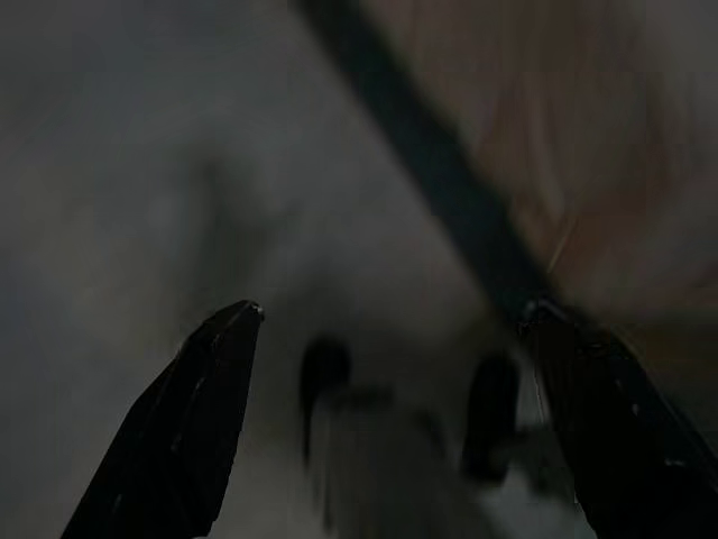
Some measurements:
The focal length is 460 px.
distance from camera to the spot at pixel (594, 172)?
About 13.8 inches.

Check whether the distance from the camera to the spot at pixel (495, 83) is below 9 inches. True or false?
False.

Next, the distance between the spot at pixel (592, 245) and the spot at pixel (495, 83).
About 6.3 inches.

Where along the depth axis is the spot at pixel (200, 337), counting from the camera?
About 3.4 inches.

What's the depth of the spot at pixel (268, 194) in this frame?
About 24.0 inches.

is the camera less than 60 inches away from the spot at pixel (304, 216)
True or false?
True.

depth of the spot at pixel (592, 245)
About 15.5 inches.

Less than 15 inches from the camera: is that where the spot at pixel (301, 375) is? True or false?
False.

